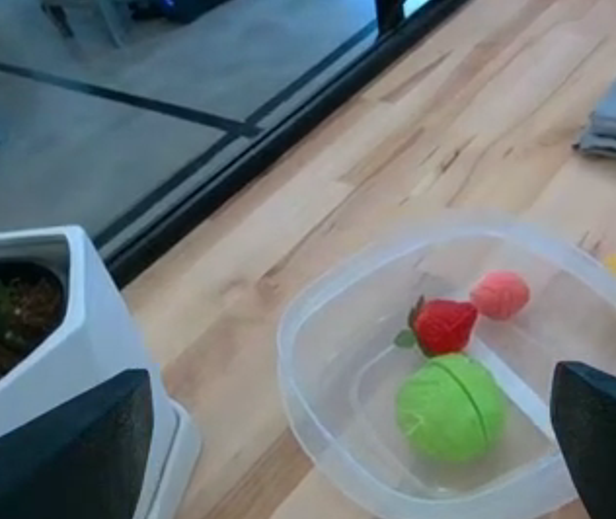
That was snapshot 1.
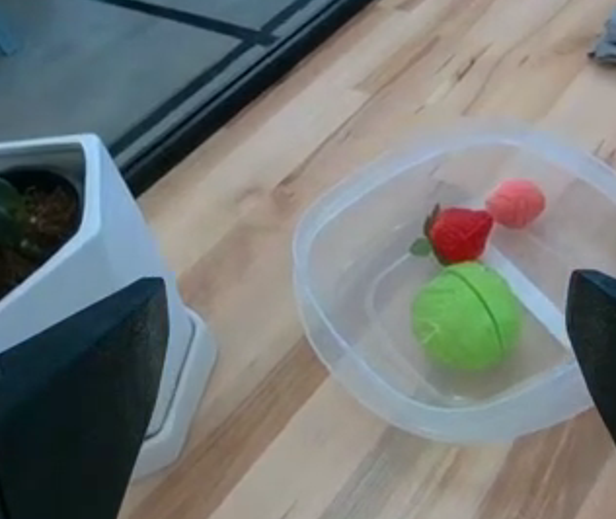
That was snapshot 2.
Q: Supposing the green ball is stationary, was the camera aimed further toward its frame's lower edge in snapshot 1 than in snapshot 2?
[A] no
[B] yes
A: [A]
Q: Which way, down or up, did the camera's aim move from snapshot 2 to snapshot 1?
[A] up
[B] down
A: [A]
